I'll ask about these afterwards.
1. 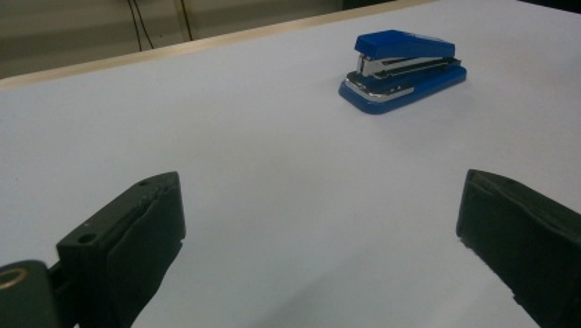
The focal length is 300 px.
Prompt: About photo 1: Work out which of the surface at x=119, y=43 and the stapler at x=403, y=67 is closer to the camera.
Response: stapler at x=403, y=67

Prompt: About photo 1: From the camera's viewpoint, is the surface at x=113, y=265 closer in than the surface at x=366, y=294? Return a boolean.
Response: true

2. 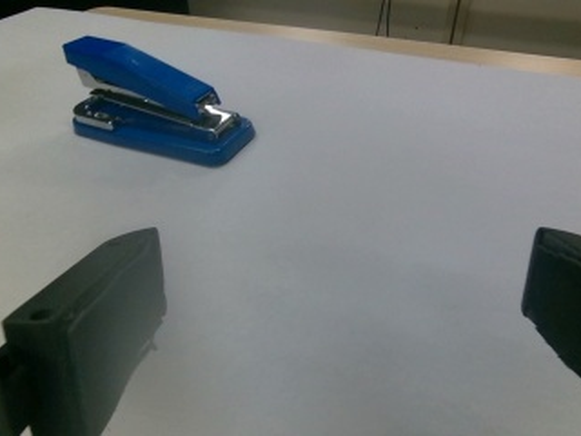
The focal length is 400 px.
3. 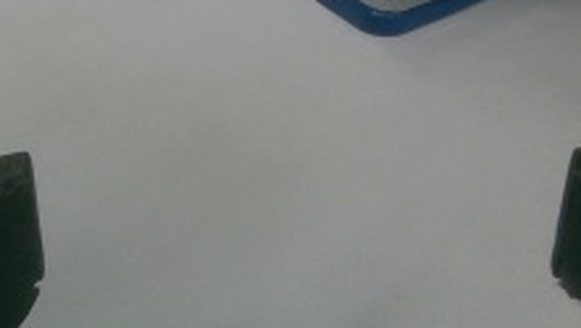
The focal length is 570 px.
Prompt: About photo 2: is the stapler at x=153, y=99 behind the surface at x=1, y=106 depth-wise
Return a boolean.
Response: false

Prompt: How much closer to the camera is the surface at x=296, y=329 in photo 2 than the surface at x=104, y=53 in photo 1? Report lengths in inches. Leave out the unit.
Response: 40.0

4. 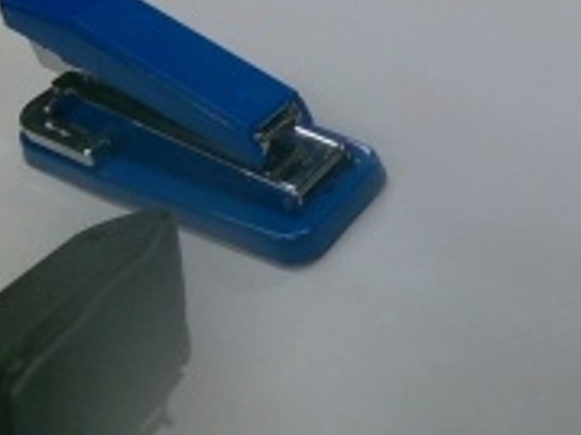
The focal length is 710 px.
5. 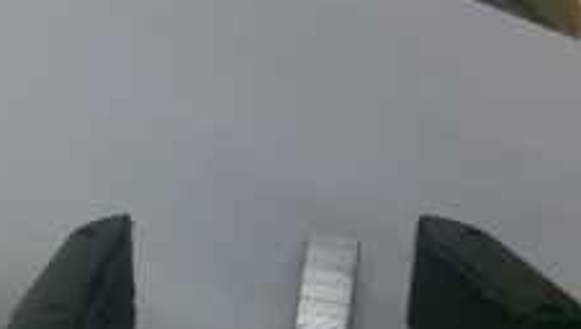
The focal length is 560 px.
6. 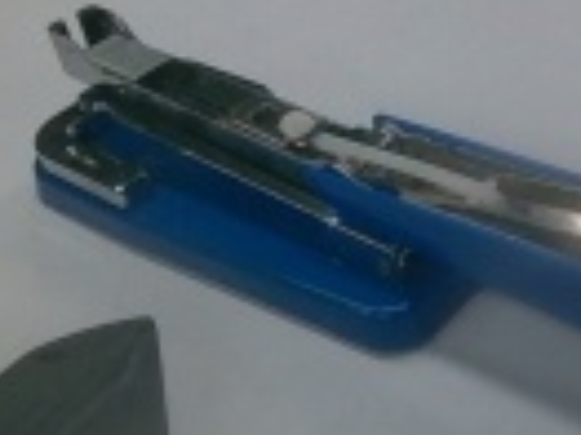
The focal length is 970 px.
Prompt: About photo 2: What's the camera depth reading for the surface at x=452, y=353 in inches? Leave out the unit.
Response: 5.9

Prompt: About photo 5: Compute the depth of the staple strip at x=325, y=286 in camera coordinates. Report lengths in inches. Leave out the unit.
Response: 5.2

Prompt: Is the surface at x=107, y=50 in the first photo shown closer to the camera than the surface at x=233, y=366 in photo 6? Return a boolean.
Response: false

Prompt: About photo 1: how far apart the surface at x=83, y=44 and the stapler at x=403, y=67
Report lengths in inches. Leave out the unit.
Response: 50.7

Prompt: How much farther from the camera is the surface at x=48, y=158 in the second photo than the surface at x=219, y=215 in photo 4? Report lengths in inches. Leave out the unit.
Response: 2.0

